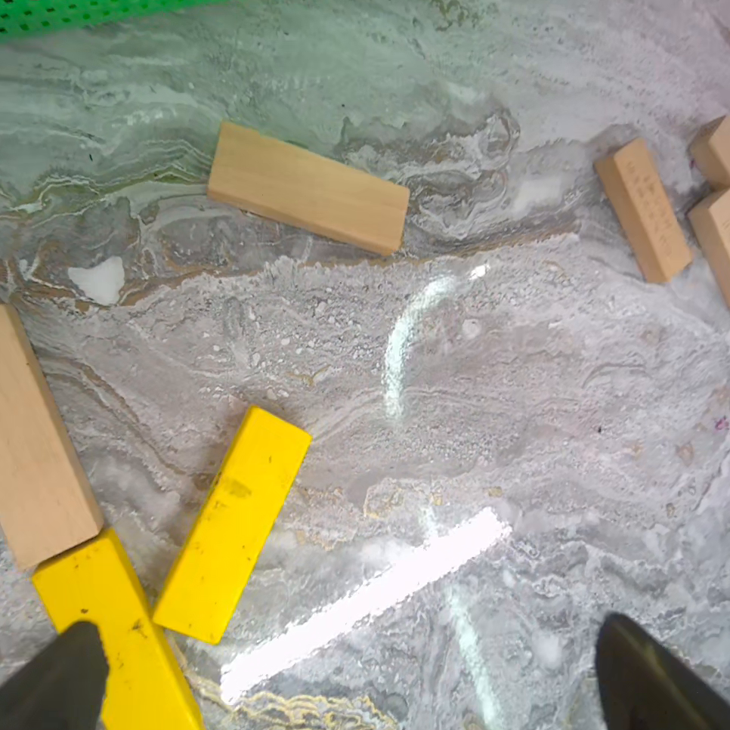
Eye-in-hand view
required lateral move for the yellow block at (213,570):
left
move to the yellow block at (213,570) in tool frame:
left: 5.7 cm, down: 8.3 cm, forward: 8.8 cm
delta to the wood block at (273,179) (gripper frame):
left: 3.3 cm, up: 5.1 cm, forward: 16.6 cm
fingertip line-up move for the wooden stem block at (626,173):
right: 15.3 cm, up: 4.4 cm
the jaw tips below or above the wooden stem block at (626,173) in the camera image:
below
